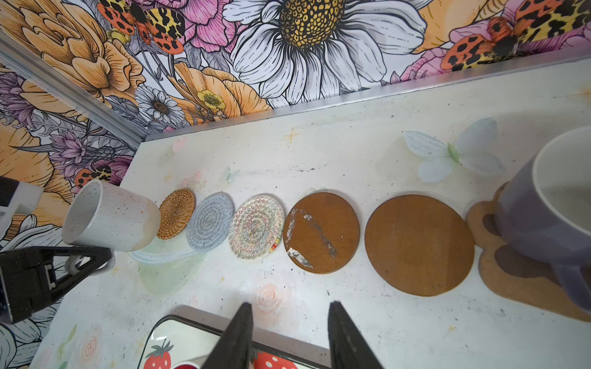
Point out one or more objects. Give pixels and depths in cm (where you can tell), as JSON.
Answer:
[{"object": "white speckled cup", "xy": [108, 217], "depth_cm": 28.2}, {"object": "woven tan coaster", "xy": [176, 213], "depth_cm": 43.7}, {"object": "lavender cup", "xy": [543, 208]}]

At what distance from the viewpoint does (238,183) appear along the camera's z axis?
406 millimetres

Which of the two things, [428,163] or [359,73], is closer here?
[428,163]

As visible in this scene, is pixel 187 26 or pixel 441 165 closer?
pixel 441 165

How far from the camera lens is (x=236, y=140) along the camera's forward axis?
46.0cm

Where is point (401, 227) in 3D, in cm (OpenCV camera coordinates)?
(13.6, 3.7, 25.1)

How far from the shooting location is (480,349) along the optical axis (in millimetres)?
194

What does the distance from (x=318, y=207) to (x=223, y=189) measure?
0.686ft

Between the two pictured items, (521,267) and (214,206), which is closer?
(521,267)

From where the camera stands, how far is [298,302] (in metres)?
0.28

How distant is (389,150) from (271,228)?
0.694 ft

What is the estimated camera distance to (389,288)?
0.24 m

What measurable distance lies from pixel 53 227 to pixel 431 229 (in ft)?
2.65

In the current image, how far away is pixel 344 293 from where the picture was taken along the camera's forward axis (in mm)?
258

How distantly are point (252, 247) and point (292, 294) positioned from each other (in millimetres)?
91

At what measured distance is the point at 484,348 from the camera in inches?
7.63

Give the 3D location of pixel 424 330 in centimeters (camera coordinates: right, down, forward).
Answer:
(14.1, 13.2, 21.5)

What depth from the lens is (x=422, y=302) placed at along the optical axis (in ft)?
0.74
